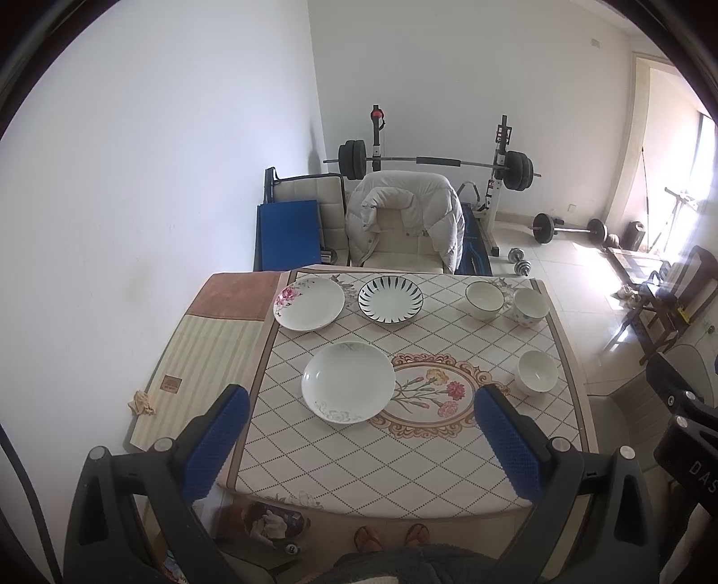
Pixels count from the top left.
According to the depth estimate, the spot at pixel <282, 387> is 62cm from the camera.
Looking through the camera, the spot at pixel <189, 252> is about 80cm away.
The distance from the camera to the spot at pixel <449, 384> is 60cm.
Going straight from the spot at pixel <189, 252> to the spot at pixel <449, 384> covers 90cm.
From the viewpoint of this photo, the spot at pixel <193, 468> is 7cm away.
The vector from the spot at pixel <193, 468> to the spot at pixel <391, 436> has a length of 52cm.
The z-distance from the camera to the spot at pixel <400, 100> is 178cm.
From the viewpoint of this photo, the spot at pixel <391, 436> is 53cm away.
